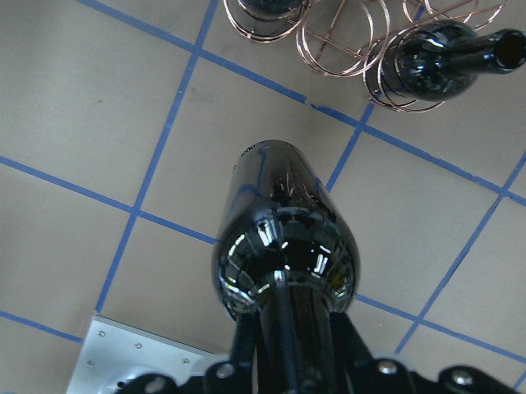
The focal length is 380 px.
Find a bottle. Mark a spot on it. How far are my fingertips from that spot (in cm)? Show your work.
Where the fingertips would meet: at (293, 337), depth ≈ 16.0 cm
Bottle: at (437, 59), depth ≈ 32.1 cm
Forward = object depth − fingertip depth = 32.1 − 16.0 = 16.1 cm
Right of the fingertips ≈ 13.3 cm
Down from the fingertips ≈ -17.5 cm
Distance = √(forward² + right² + down²) = √(16.1² + 13.3² + (-17.5)²) = 27.2 cm
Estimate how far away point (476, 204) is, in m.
0.552
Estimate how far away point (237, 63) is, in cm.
48.5
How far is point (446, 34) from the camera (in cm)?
32.2
